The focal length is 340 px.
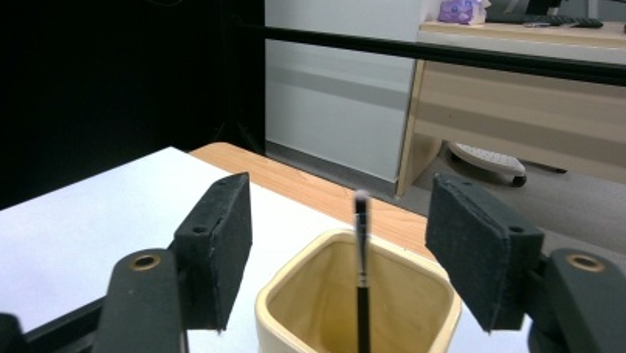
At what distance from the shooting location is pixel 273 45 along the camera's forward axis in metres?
1.638

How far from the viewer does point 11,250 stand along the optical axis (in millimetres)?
332

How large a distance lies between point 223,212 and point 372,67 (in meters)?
1.416

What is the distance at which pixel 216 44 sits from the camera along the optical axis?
140.6cm

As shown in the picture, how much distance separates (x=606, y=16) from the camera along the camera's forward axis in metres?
1.447

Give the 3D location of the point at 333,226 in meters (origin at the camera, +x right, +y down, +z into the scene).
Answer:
(0.023, 0.057, 0.380)

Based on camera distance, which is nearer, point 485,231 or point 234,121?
point 485,231

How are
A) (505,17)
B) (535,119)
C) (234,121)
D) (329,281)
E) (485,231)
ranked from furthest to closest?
1. (234,121)
2. (505,17)
3. (535,119)
4. (329,281)
5. (485,231)

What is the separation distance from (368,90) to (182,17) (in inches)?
32.65

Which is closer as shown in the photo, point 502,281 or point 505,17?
point 502,281

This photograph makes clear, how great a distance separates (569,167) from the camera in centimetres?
114.9

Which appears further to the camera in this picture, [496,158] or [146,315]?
[496,158]

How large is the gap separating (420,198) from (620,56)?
0.840 m

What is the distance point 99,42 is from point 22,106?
0.325 m

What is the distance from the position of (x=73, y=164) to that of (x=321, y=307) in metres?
1.339

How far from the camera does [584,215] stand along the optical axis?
1457 mm

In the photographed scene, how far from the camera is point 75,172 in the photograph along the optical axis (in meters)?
1.231

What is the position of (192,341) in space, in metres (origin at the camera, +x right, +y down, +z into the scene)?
(-0.091, 0.126, 0.254)

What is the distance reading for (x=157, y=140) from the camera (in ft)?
4.758

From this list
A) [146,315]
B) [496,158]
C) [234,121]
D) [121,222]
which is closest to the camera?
[146,315]

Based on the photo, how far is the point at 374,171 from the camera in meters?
1.580

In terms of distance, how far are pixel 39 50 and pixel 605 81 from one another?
155.1 centimetres

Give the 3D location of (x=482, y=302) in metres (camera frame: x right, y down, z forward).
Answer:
(0.039, 0.029, 0.078)
